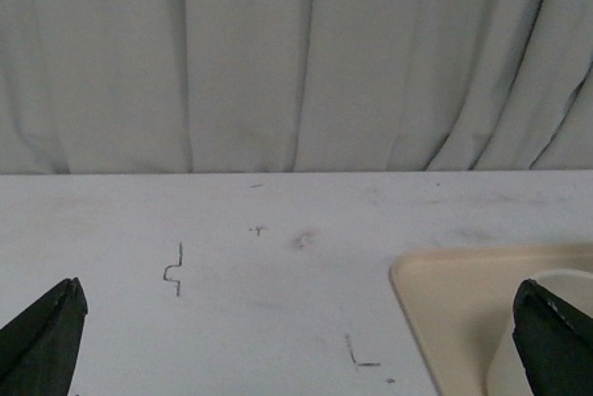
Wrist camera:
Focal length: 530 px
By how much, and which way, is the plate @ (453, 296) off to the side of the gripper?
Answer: 17.4 cm to the right
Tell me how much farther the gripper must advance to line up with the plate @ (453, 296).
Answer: 25.8 cm
